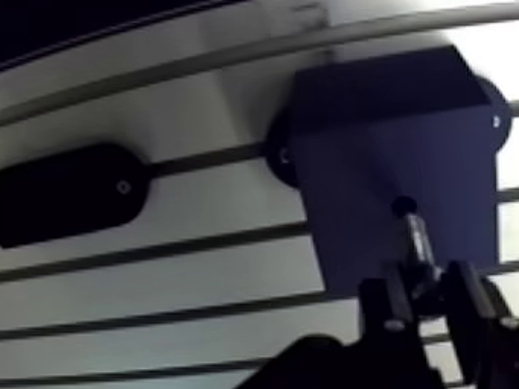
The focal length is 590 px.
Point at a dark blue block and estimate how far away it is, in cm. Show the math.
Pixel: (394, 131)
Endpoints: (299, 187), (497, 149)
Size in the image = sqrt((497 - 299)^2 + (187 - 149)^2) = 202 px
Real size: about 7.4 cm
Distance from the camera = focal length * real size / size in the image = 590 * 7.4 / 202 = 21.6 cm
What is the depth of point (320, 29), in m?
0.254
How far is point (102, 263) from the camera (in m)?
0.330
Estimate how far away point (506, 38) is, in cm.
25.0
